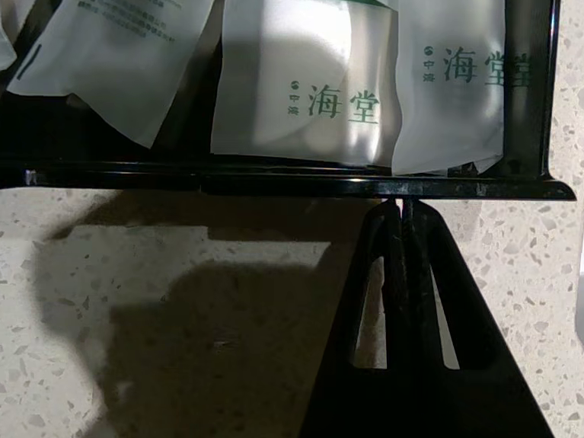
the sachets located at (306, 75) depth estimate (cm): 12.9
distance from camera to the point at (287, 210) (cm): 16.5
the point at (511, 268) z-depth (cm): 16.6
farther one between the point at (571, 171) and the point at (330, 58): point at (571, 171)
